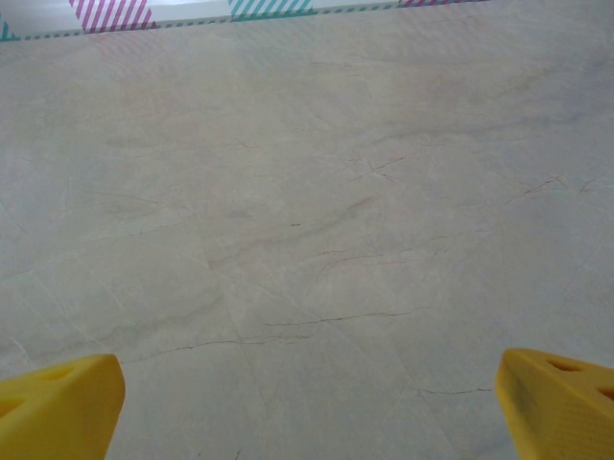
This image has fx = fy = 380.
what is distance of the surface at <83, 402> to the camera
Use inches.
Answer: 3.1 inches.
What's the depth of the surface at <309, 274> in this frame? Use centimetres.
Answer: About 18.0 centimetres.
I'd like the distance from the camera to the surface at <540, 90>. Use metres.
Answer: Depth: 0.260 metres.
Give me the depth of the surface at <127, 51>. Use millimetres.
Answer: It's roughly 357 millimetres from the lens.
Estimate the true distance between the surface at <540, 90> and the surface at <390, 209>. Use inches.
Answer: They're about 6.2 inches apart.
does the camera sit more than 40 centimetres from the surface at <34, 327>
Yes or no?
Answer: no
